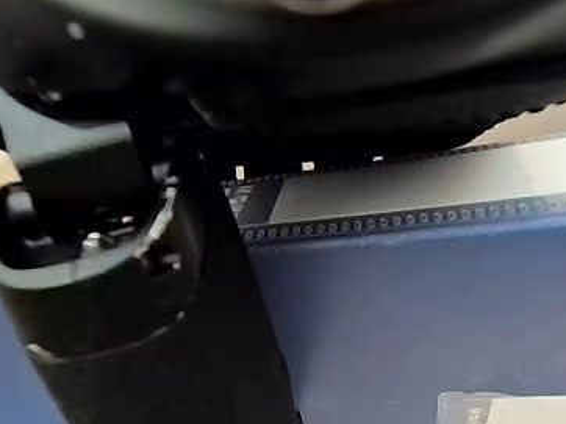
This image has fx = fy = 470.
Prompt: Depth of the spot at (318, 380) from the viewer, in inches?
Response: 3.8in

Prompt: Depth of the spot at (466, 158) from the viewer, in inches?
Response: 3.6in

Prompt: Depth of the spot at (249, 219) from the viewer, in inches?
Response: 3.3in

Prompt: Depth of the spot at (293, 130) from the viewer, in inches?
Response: 2.5in

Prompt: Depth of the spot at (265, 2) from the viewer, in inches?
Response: 2.0in

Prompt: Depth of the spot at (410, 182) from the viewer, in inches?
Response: 3.5in

